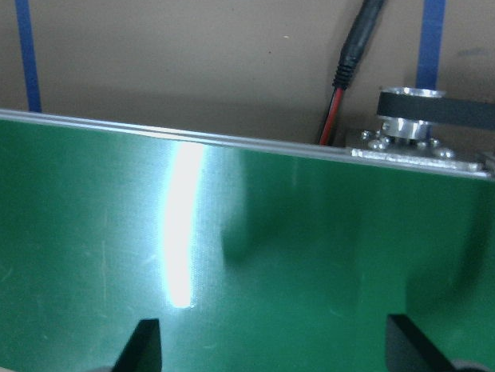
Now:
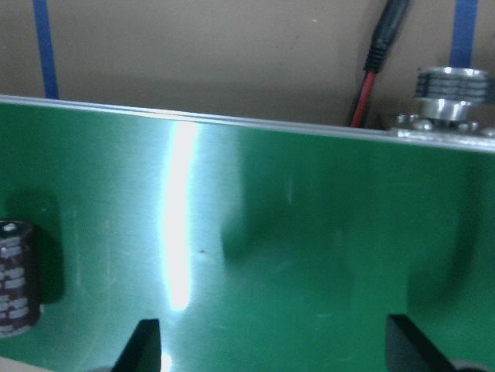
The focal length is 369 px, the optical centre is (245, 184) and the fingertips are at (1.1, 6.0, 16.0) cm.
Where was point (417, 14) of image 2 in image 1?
[384, 32]
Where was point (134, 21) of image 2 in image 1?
[114, 34]
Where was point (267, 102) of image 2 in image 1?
[241, 115]
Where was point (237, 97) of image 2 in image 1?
[211, 109]
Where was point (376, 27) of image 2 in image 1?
[344, 45]
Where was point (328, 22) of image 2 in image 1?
[299, 38]
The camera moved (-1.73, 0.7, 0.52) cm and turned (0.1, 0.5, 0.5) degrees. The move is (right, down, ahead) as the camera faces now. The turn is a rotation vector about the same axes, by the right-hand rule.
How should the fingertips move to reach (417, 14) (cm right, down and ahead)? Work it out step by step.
In image 1: (384, 32)
Lens distortion: small
Without the rotation = (384, 32) rotated by (-0.1, -0.5, -0.5) degrees = (379, 32)
Parallax in x = 379 - 417 = -38 px
Pixels from centre = 379 - 245 = 134 px
Depth = (focal length * move right - pixels from centre * move ahead) / parallax = (369 * (-1.73) - 134 * 0.52) / (-38) = (-638.37 - 69.68) / (-38) = -708.05 / (-38) = 18.6 cm
Right of the camera = (x - centre x) * depth / focal length = (417 - 245) * 18.6 / 369 = 8.7 cm
Down from the camera = (y - centre y) * depth / focal length = (14 - 184) * 18.6 / 369 = -8.6 cm
Offset = (right, down, depth) - fingertips = (8.7, -8.6, 18.6) - (1.1, 6.0, 16.0) = (7.6, -14.6, 2.6) cm
Would the fingertips close on that exact spot? no
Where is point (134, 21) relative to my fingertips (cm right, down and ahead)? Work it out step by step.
In image 1: (114, 34)
Lens distortion: small
Without the rotation = (114, 34) rotated by (-0.1, -0.5, -0.5) degrees = (109, 35)
Parallax in x = 109 - 134 = -25 px
Pixels from centre = 109 - 245 = -136 px
Depth = (focal length * move right - pixels from centre * move ahead) / parallax = (369 * (-1.73) - (-136) * 0.52) / (-25) = (-638.37 - (-70.72)) / (-25) = -567.65 / (-25) = 22.7 cm
Right of the camera = (x - centre x) * depth / focal length = (134 - 245) * 22.7 / 369 = -6.8 cm
Down from the camera = (y - centre y) * depth / focal length = (21 - 184) * 22.7 / 369 = -10.0 cm
Offset = (right, down, depth) - fingertips = (-6.8, -10.0, 22.7) - (1.1, 6.0, 16.0) = (-7.9, -16.0, 6.7) cm
Would the fingertips close on that exact spot? no
